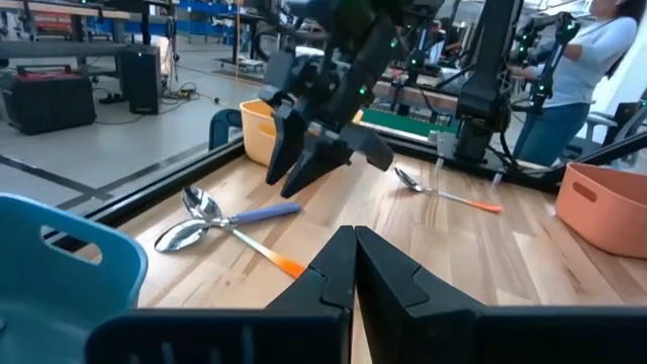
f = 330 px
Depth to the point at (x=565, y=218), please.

480 millimeters

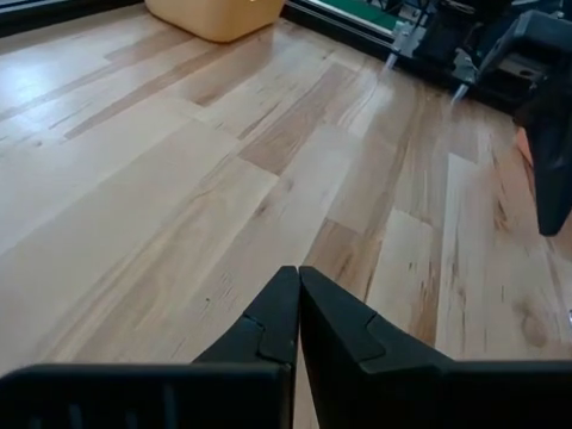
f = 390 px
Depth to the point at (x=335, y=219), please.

279 millimeters

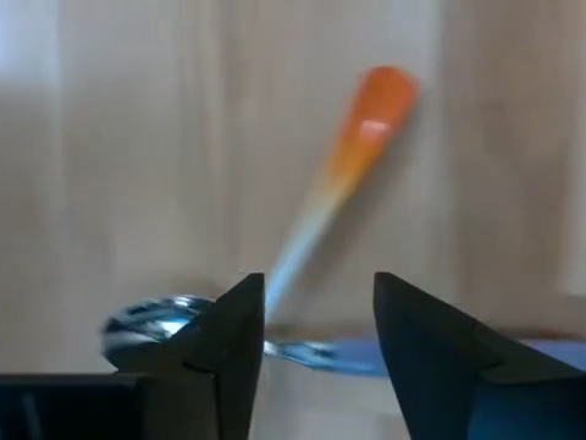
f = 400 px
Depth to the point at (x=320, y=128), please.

133 millimeters

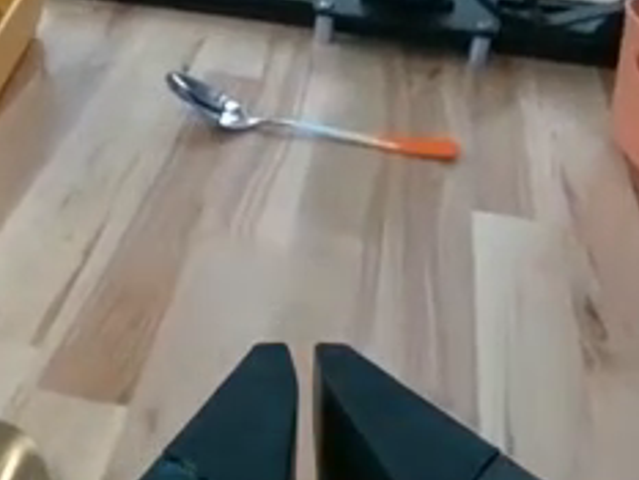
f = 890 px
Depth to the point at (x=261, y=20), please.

637 millimeters

